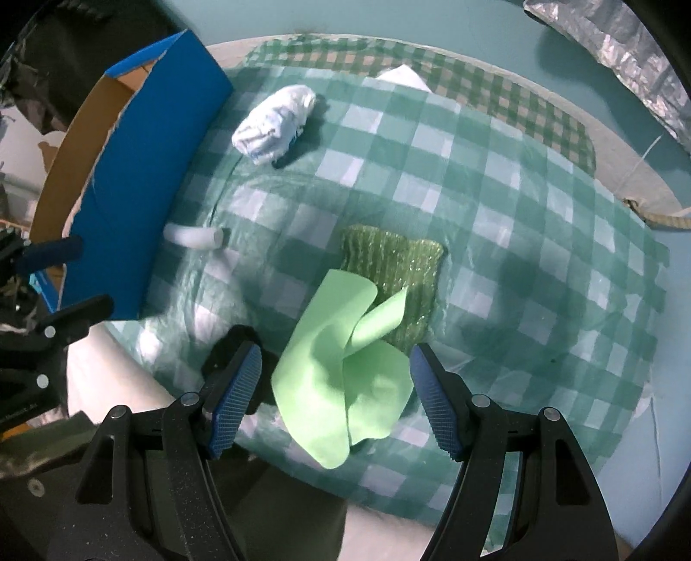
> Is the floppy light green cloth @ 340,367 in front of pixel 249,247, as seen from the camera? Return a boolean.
true
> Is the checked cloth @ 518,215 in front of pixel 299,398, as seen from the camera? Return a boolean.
false
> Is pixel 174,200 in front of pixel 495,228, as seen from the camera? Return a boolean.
false
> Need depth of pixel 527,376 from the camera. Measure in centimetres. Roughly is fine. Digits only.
17
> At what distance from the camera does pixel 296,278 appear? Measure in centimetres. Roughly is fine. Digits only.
21
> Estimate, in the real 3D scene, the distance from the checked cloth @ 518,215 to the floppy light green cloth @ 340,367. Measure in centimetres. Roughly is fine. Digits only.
19
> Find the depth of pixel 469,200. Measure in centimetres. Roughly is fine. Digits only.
19
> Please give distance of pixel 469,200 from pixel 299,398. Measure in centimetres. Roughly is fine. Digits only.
20
